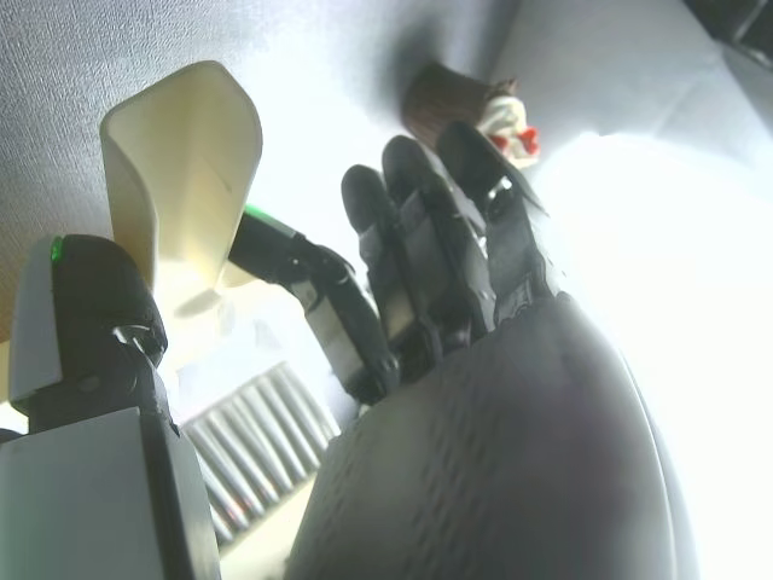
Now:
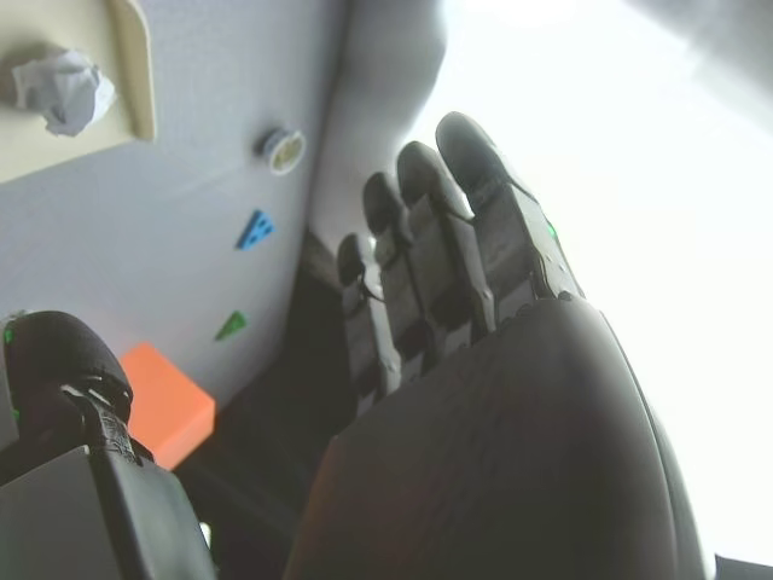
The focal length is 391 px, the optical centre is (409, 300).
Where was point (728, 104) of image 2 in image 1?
out of view
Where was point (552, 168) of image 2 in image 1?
[627, 315]
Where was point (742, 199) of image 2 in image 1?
out of view
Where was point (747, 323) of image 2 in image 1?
out of view
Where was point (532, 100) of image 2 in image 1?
[605, 260]
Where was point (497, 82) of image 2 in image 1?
[570, 245]
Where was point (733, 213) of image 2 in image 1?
out of view
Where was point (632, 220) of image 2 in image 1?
[713, 364]
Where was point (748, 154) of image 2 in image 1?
out of view
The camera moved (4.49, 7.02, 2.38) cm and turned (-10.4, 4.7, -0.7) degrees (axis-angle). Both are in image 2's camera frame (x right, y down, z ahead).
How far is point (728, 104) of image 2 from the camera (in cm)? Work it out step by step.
In image 1: out of view, so can't triangulate
Estimated depth ≈ 27.8 cm
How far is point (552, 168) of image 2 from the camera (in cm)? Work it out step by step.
In image 1: (627, 315)
Lens distortion: small
With the camera's turn undone = (627, 315) rotated by (10.4, -4.7, 0.7) degrees = (589, 247)
Disparity in y = 247 - 168 = 79 px
Pixels from centre = 247 - 300 = -53 px
Depth = (focal length · move down - pixels from centre · move ahead) / disparity = (391 · 7.02 - (-53) · 2.38) / 79 = (2744.82 - (-126.14)) / 79 = 2870.96 / 79 = 36.3 cm
